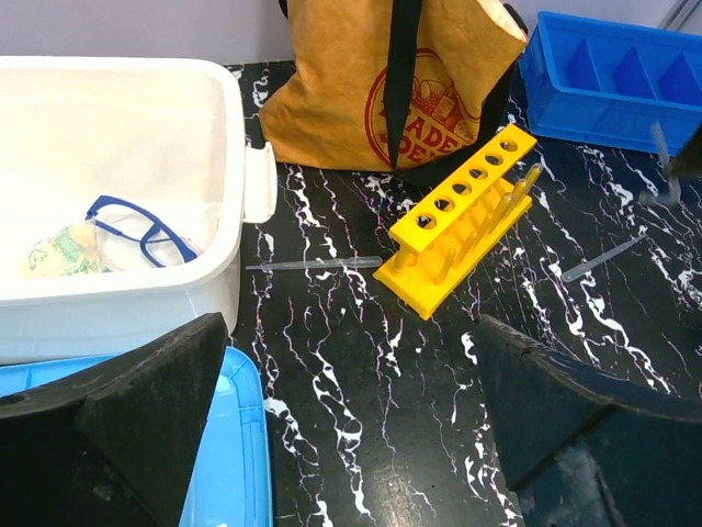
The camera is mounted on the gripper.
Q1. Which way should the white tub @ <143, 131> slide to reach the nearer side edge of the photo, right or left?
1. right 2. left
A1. 2

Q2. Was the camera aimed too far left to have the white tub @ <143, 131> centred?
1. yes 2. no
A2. 2

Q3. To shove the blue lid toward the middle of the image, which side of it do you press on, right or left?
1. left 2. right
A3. 1

